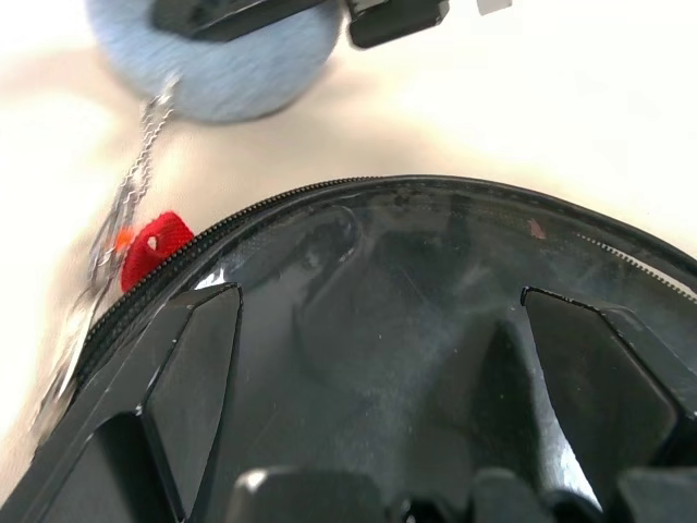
Where along the depth axis is the spot at pixel (92,349), counting from the camera (cm)? Digits only.
9.2
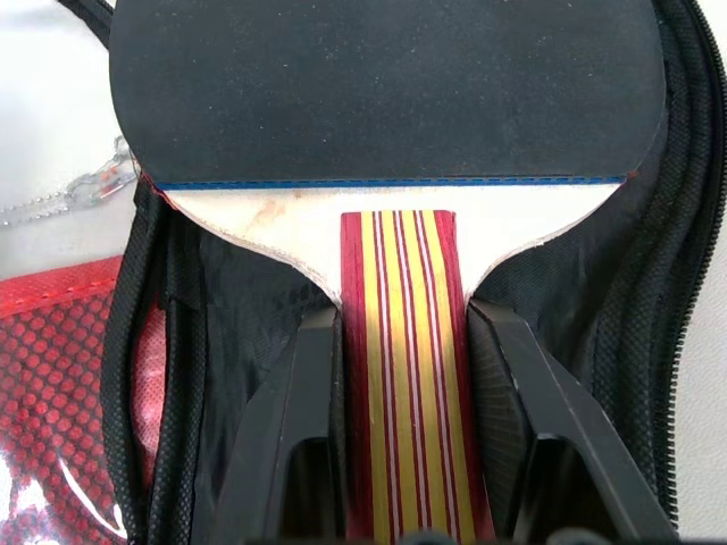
Where along the depth axis is the spot at pixel (440,44), counting from the camera (cm)? Digits only.
11.2
